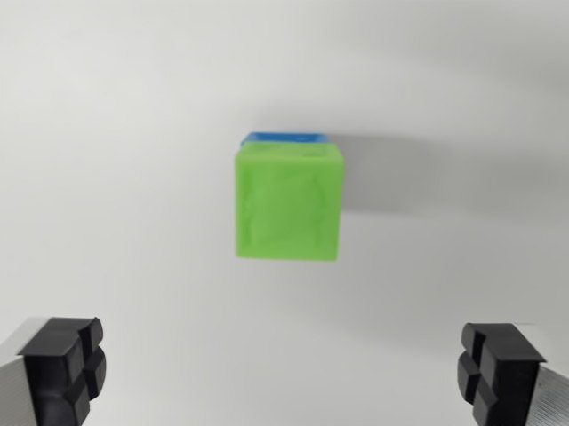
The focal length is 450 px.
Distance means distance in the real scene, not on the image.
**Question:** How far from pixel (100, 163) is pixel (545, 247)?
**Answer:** approx. 13 in

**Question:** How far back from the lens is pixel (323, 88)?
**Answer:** approx. 12 in

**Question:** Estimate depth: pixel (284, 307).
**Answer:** approx. 14 in

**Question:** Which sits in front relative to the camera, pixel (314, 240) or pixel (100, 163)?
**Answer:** pixel (314, 240)

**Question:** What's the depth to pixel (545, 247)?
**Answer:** approx. 14 in

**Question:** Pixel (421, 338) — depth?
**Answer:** approx. 14 in

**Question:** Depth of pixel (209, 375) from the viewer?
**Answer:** approx. 15 in

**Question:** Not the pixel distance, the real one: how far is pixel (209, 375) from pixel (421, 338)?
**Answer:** approx. 7 in

